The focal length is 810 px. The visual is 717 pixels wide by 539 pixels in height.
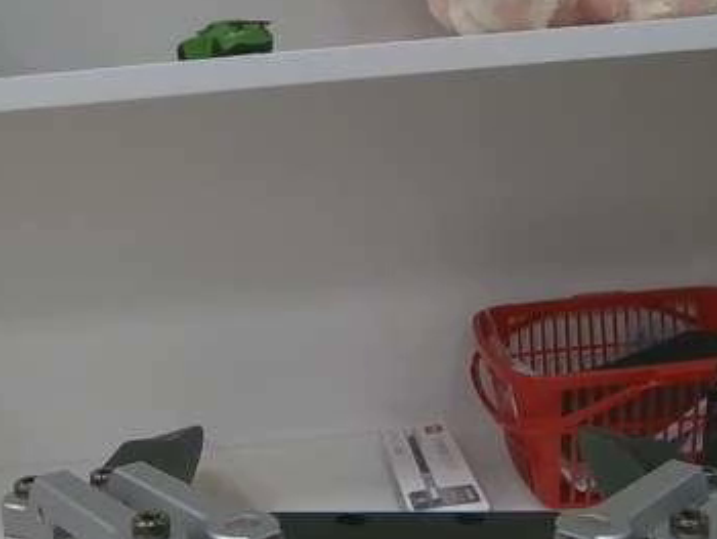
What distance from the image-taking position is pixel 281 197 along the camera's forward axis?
0.70 m

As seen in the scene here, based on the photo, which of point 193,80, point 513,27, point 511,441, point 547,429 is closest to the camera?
point 193,80

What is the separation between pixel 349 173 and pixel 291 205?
0.06 metres

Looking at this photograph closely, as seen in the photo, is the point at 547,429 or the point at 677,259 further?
the point at 677,259

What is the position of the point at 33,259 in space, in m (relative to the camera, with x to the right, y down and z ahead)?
(-0.283, -0.009, 0.700)

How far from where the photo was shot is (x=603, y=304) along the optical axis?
72.5 cm

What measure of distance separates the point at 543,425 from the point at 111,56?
450mm

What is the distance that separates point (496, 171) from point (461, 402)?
0.709 ft

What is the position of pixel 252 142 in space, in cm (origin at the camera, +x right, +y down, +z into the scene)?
(-8.9, -10.8, 68.3)

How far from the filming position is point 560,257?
722 millimetres

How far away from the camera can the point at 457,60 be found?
1.452ft

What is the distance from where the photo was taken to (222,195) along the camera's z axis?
69.3 cm

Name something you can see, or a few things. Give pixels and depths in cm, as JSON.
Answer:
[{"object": "basket", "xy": [646, 371], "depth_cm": 54.9}, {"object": "green toy", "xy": [228, 37], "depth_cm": 49.8}]

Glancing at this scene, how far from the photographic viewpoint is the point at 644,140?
2.299 ft

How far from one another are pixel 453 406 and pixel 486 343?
13.5cm

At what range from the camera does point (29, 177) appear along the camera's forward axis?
0.68m

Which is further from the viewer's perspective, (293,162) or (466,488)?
(293,162)

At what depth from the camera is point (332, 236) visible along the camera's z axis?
0.71m
